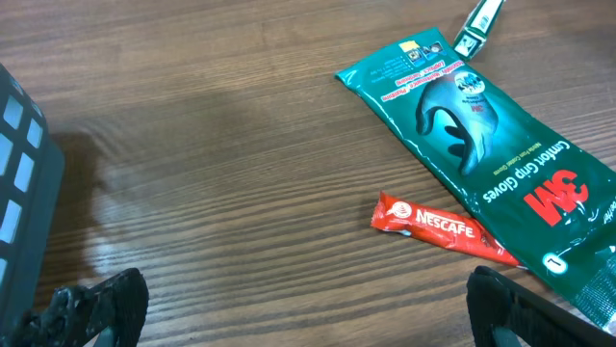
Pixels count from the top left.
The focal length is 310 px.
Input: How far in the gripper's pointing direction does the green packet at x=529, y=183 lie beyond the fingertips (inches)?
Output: Still 6 inches.
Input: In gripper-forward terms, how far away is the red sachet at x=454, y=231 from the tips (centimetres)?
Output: 13 centimetres in the pointing direction.
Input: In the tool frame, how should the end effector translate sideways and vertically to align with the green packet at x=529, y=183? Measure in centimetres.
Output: In the gripper's own frame, pointing the fingers straight at the green packet at x=529, y=183 calls for a shift of 19 centimetres to the right and 5 centimetres down.
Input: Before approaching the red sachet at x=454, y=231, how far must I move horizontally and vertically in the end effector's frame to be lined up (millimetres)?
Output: Aligning the claw with the red sachet at x=454, y=231 in gripper coordinates takes 115 millimetres to the right and 76 millimetres down.
